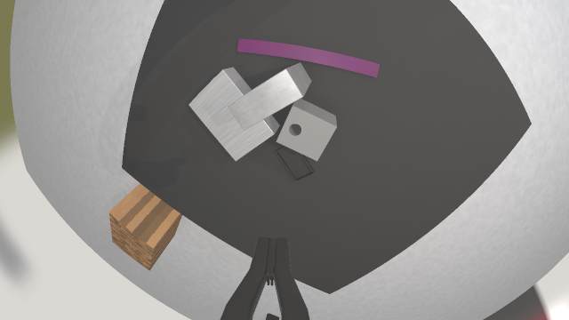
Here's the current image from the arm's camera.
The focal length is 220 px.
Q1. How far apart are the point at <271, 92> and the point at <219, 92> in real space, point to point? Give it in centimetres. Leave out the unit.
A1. 16.3

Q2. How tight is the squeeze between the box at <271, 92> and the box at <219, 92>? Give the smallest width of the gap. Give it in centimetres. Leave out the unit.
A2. 1.2

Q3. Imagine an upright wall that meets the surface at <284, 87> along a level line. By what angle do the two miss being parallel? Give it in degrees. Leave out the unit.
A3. 90

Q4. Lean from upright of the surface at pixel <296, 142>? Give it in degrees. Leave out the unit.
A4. 90

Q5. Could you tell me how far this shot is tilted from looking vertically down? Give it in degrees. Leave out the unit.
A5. 30

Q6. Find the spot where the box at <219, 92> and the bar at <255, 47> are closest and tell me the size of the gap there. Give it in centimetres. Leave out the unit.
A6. 3.3

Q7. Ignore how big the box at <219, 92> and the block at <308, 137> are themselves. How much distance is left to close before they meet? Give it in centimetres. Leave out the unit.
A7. 0.8

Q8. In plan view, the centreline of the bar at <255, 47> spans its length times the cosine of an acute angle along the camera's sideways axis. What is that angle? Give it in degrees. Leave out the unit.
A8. 9

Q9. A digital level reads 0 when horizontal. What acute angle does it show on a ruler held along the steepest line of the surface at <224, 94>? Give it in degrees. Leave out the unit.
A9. 0

